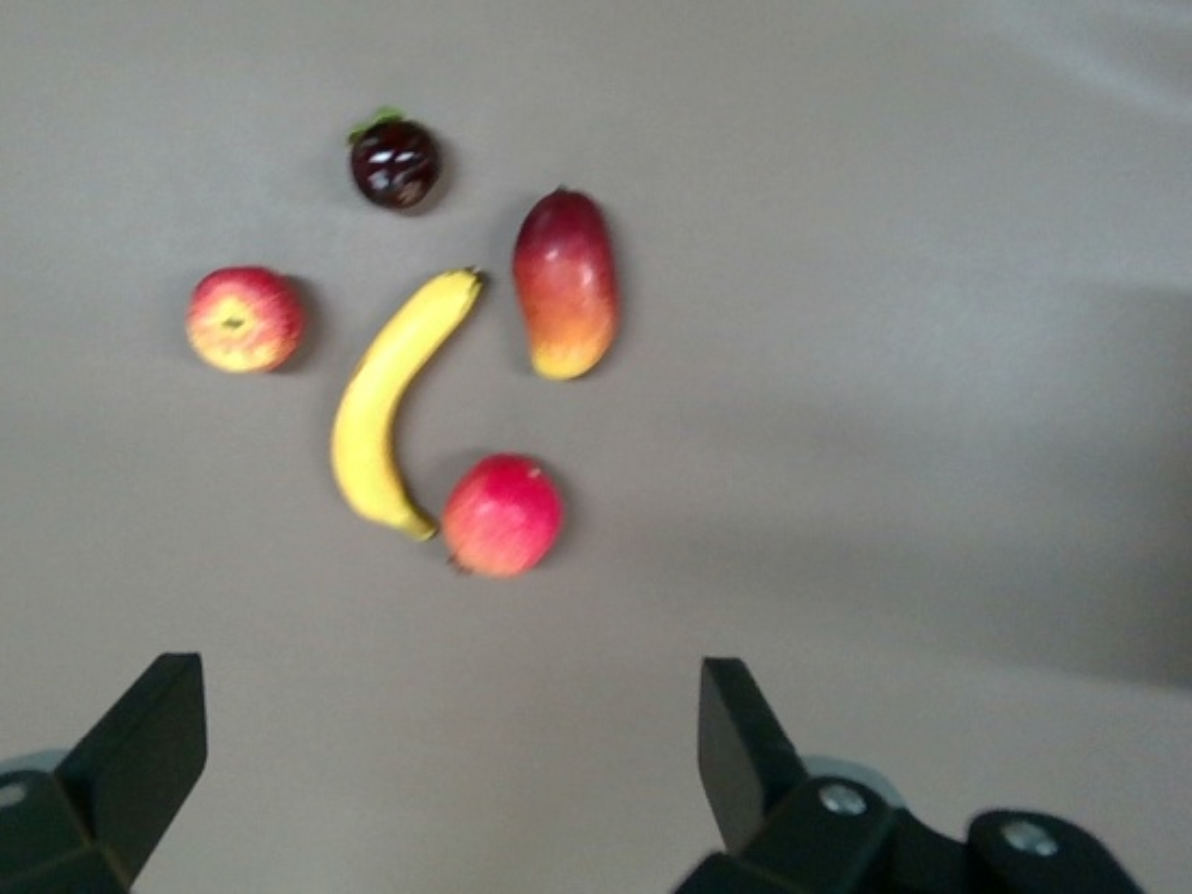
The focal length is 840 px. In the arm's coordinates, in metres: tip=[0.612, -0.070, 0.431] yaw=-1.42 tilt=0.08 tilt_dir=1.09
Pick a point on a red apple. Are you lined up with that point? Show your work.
Red apple: at (244, 309)
Spot straight below the gripper: (532, 445)
Gap right in the image ≈ -0.179 m
Gap up in the image ≈ 0.098 m
Image right, in the arm's axes = (cos(yaw), sin(yaw)) = (cos(-1.42), sin(-1.42)) = (0.150, -0.989)
Image up, in the arm's axes = (-sin(yaw), cos(yaw)) = (0.989, 0.150)
Move = gap right × image right + gap up × image up = -0.179 × (0.150, -0.989) + 0.098 × (0.989, 0.150) = (0.070, 0.192) m
New position = tip + move = (0.612, -0.070) + (0.070, 0.192) = (0.682, 0.122) m
Length of the move = √(0.070² + 0.192²) = 0.204 m
Lined up (within 0.02 m)? 0.204 ≥ 0.02, so no
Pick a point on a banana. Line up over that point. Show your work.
Banana: at (422, 324)
Spot straight below the gripper: (532, 445)
Gap right in the image ≈ -0.069 m
Gap up in the image ≈ 0.086 m
Image right, in the arm's axes = (cos(yaw), sin(yaw)) = (cos(-1.42), sin(-1.42)) = (0.150, -0.989)
Image up, in the arm's axes = (-sin(yaw), cos(yaw)) = (0.989, 0.150)
Move = gap right × image right + gap up × image up = -0.069 × (0.150, -0.989) + 0.086 × (0.989, 0.150) = (0.075, 0.081) m
New position = tip + move = (0.612, -0.070) + (0.075, 0.081) = (0.687, 0.011) m
Length of the move = √(0.075² + 0.081²) = 0.110 m
Lined up already (within 0.02 m)? 0.110 ≥ 0.02, so no
